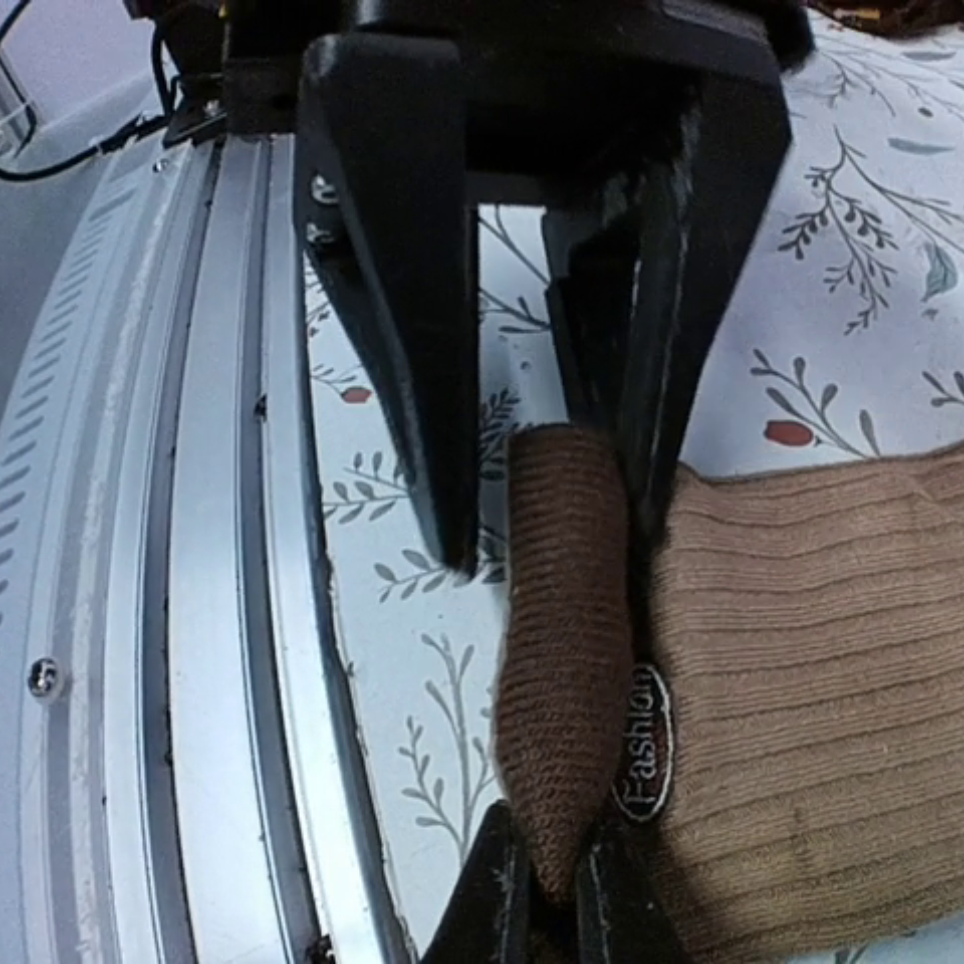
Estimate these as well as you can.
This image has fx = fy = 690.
the dark oval label located at (643, 784) separation from fingertips - 1.5 centimetres
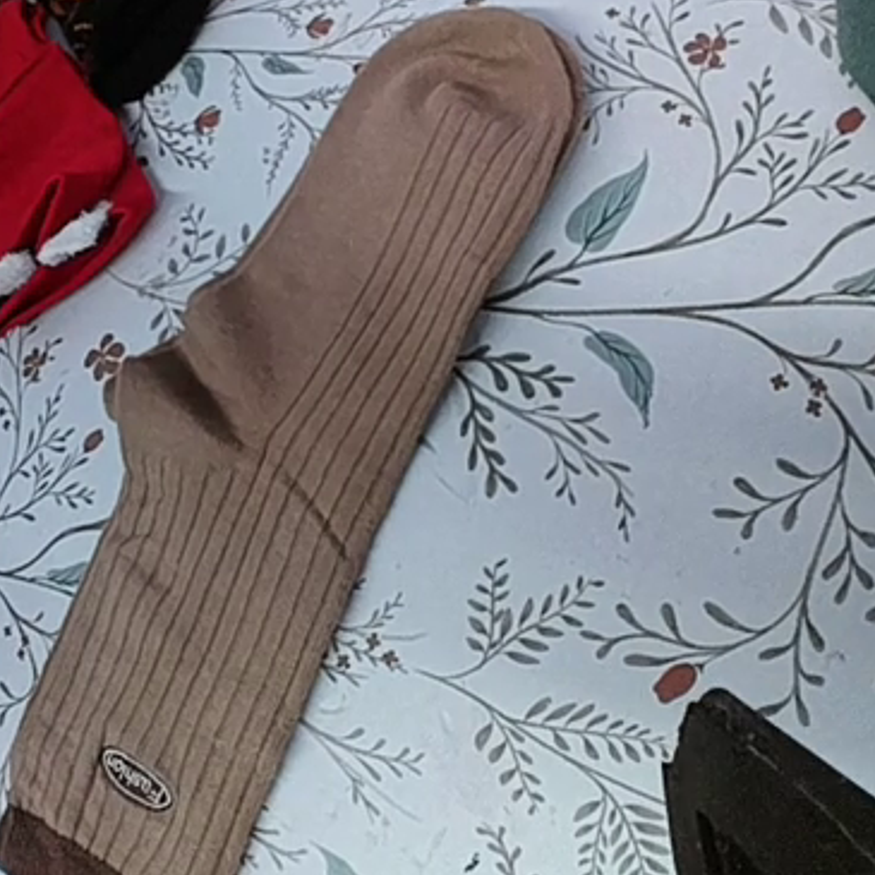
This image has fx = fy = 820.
the dark oval label located at (130, 775) separation from fingertips - 15.0 centimetres
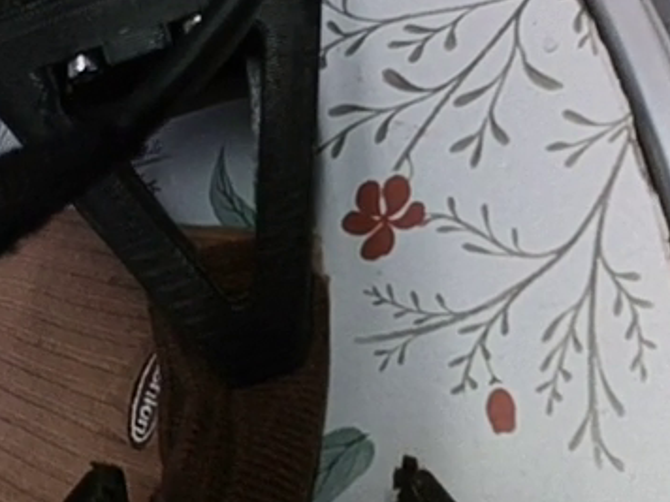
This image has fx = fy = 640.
the small oval label located at (145, 395) separation from fingertips - 5.0 centimetres
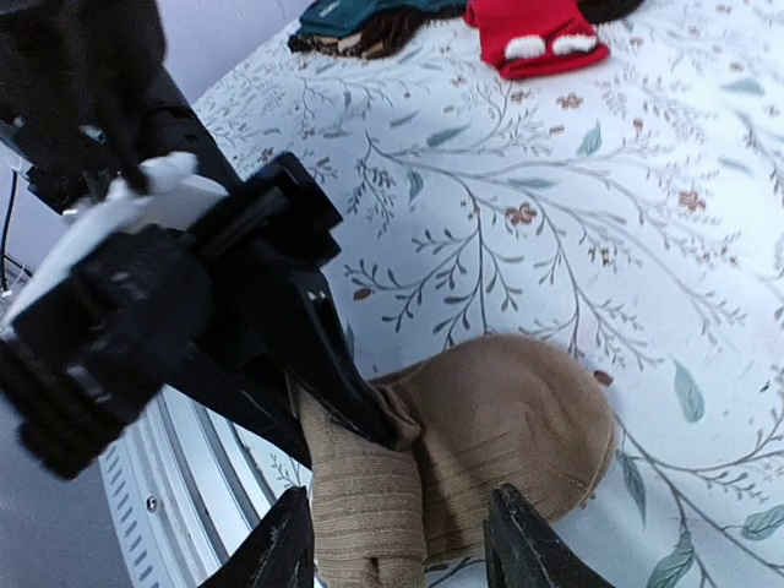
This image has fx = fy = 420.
the red sock located at (529, 37) separation from fingertips - 27.2 centimetres
